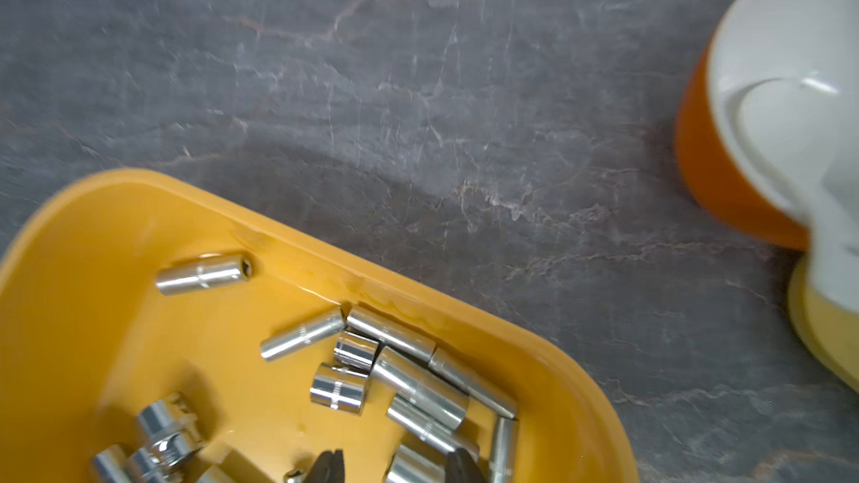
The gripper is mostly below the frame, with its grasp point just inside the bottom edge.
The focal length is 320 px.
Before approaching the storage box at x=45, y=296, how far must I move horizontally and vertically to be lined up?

Left: 154 millimeters; up: 21 millimeters

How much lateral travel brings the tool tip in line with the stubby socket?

Right: 10 millimeters

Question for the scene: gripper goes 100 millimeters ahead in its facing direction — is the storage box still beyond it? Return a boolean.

False

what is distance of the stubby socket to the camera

About 143 millimeters

